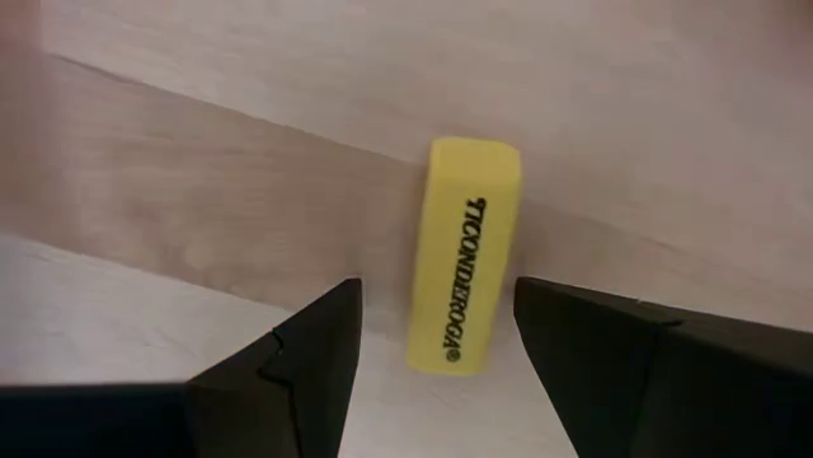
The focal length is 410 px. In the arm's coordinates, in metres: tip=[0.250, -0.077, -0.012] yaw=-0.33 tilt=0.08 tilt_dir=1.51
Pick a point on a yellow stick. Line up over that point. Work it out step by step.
Yellow stick: at (466, 270)
Spot straight below the gripper: (444, 297)
Offset right in the picture ≈ 0.004 m
Offset up in the picture ≈ 0.011 m
Picture right, in the arm's axes = (cos(yaw), sin(yaw)) = (cos(-0.33), sin(-0.33)) = (0.946, -0.324)
Picture up, in the arm's axes = (-sin(yaw), cos(yaw)) = (0.324, 0.946)
Move = offset right · picture right + offset up · picture up = 0.004 · (0.946, -0.324) + 0.011 · (0.324, 0.946) = (0.007, 0.009) m
New position = tip + move = (0.250, -0.077) + (0.007, 0.009) = (0.257, -0.068) m
Distance to move = √(0.007² + 0.009²) = 0.011 m
Lined up before the move (within 0.02 m)? 0.011 < 0.02, so yes
